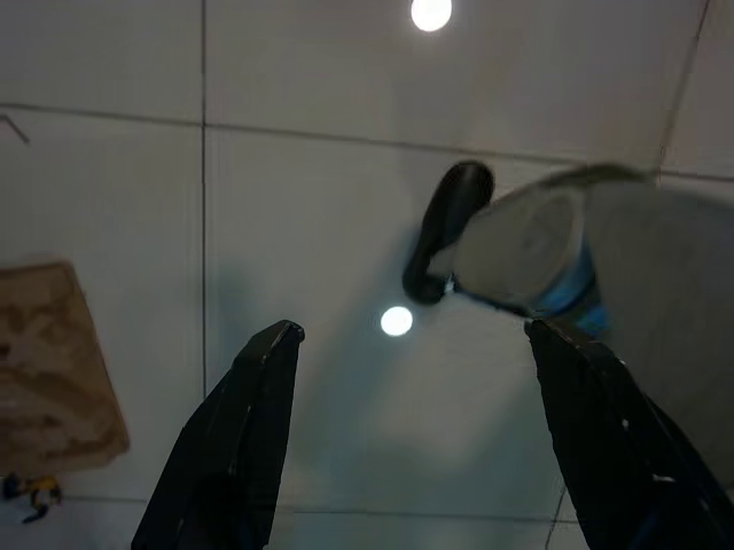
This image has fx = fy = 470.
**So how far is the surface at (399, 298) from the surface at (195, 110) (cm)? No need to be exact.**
Approx. 40 centimeters

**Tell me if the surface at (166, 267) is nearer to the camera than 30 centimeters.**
No

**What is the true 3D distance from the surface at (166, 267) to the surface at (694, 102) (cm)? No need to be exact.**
Approx. 81 centimeters

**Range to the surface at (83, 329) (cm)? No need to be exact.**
Approx. 71 centimeters

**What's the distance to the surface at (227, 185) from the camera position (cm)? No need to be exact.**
Approx. 67 centimeters

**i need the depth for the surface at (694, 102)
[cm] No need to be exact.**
Approx. 66 centimeters

